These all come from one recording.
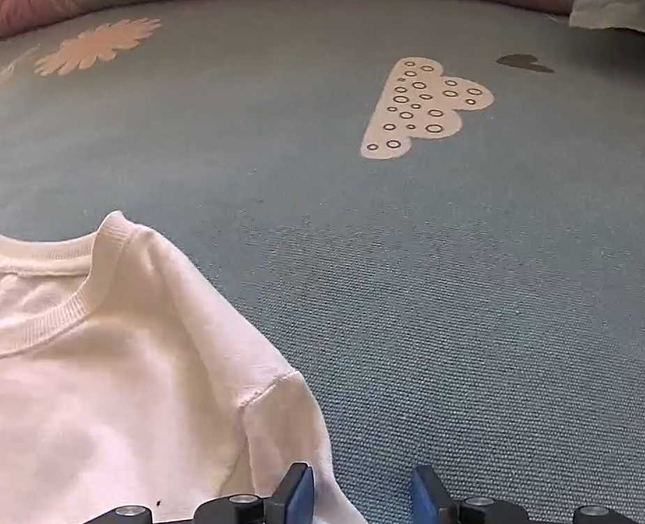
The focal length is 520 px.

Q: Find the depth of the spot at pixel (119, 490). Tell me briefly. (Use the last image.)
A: Somewhere near 15 cm.
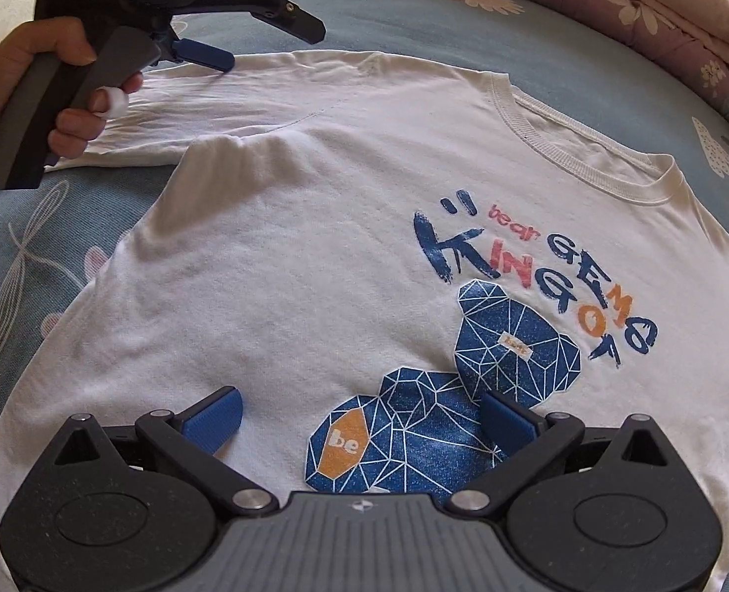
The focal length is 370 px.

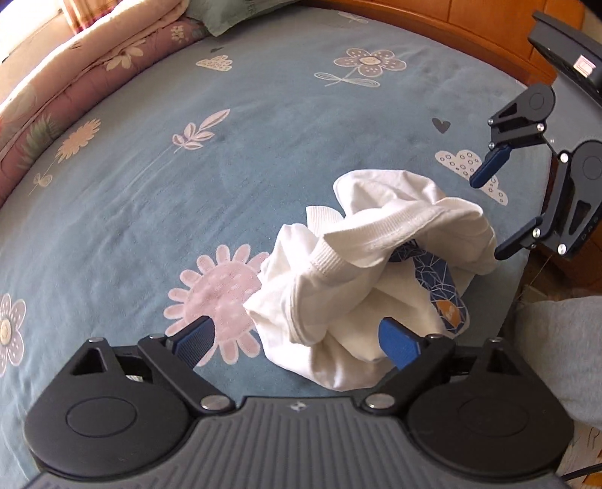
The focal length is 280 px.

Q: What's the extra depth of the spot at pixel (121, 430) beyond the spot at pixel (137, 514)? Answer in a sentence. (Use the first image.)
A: The spot at pixel (121, 430) is 9 cm farther back.
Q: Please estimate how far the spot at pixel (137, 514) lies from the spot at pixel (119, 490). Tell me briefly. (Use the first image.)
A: Best guess: 8 cm.
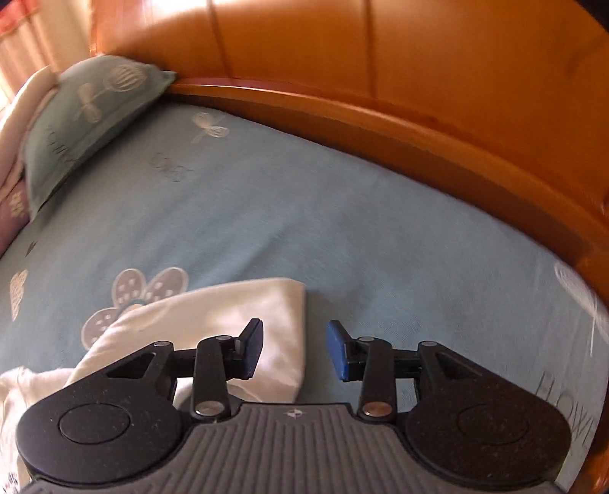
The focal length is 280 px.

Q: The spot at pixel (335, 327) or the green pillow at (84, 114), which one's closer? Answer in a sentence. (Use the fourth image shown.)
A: That's the spot at pixel (335, 327).
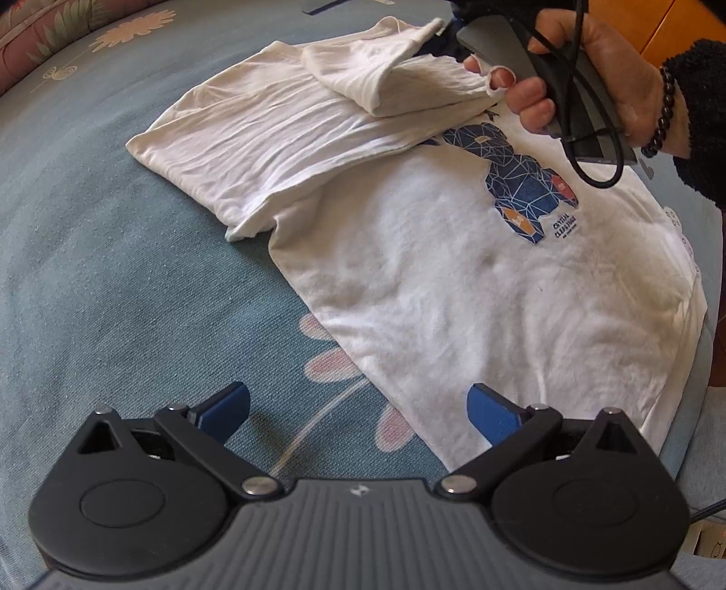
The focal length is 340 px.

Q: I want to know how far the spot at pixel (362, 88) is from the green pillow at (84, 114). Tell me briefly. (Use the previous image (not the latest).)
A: About 55 cm, straight-line.
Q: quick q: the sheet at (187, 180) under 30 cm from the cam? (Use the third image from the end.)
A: no
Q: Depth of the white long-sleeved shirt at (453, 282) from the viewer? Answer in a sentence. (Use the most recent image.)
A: It's about 20 cm away.
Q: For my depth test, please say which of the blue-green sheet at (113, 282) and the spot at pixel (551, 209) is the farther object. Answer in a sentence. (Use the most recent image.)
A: The spot at pixel (551, 209) is more distant.
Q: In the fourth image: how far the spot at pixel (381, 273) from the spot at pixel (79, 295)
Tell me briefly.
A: Straight line: 37 cm.
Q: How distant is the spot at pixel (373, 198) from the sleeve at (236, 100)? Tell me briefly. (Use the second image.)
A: Approximately 14 cm.
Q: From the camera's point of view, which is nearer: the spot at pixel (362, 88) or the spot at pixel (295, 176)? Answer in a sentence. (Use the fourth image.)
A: It's the spot at pixel (362, 88).
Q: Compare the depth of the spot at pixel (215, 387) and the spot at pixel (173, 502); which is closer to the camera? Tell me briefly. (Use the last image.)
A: Should be the spot at pixel (173, 502).
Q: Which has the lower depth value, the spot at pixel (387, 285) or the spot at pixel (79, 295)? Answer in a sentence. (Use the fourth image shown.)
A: It's the spot at pixel (387, 285).
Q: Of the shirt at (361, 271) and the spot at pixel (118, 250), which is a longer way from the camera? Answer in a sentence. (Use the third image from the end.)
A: The spot at pixel (118, 250) is more distant.
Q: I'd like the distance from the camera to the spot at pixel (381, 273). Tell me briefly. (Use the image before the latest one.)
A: Around 22 cm.
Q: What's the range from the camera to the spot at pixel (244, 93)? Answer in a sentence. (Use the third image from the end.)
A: It's roughly 47 cm from the lens.
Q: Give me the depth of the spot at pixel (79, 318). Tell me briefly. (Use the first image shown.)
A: 21 cm, roughly.
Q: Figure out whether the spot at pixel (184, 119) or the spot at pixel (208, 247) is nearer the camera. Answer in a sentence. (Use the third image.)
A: That would be the spot at pixel (208, 247).
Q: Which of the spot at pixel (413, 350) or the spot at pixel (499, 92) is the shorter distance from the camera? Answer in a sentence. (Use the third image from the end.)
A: It looks like the spot at pixel (413, 350) is nearer.
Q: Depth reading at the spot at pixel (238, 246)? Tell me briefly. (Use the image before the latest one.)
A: Depth: 27 cm.
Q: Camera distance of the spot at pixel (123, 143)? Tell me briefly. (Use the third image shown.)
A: Roughly 45 cm.
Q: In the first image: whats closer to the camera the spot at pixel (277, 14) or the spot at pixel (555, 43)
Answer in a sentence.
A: The closer one is the spot at pixel (555, 43).
